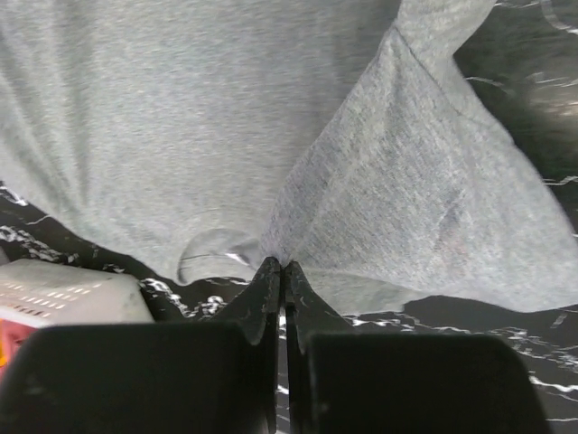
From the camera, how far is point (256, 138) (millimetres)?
244
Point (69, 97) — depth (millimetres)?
280
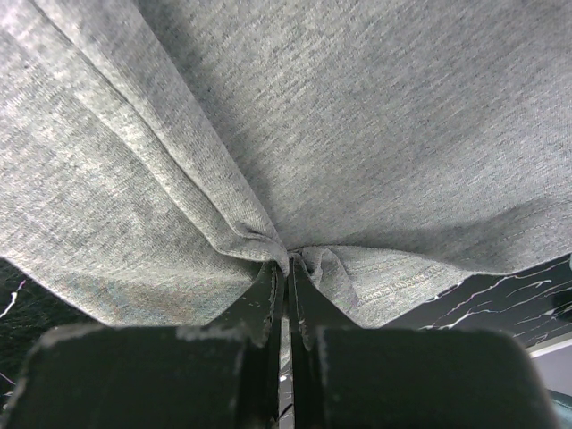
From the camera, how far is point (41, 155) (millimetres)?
97
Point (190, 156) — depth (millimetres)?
102
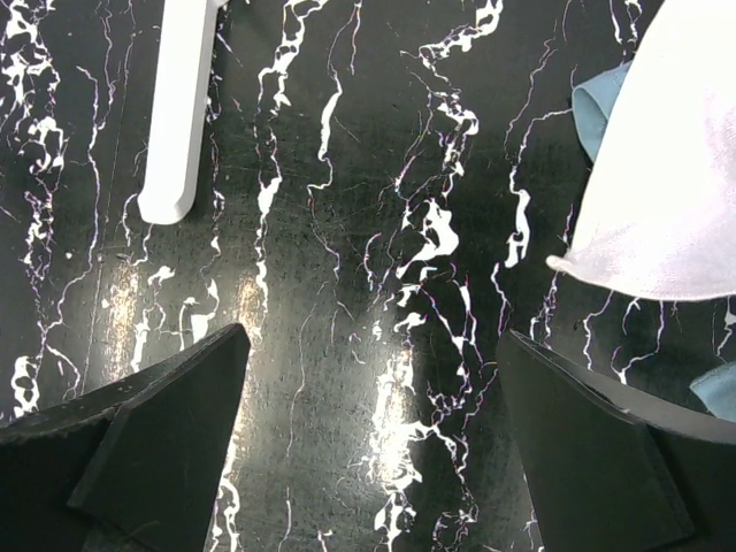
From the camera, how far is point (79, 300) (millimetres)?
349
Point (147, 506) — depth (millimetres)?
86
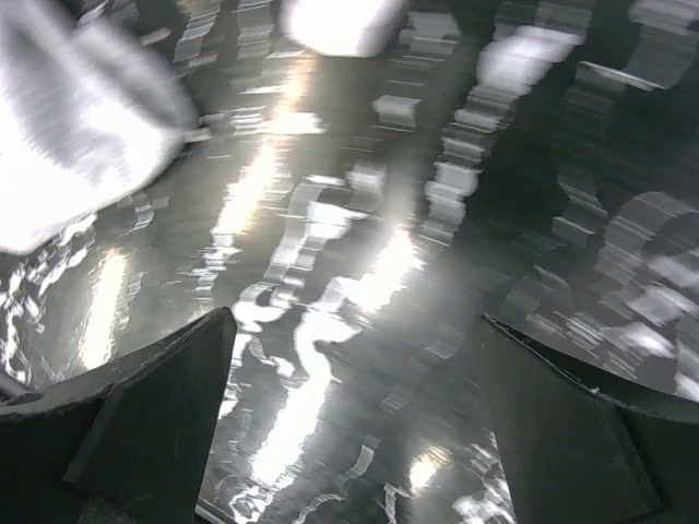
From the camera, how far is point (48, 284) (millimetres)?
290
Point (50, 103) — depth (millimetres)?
230
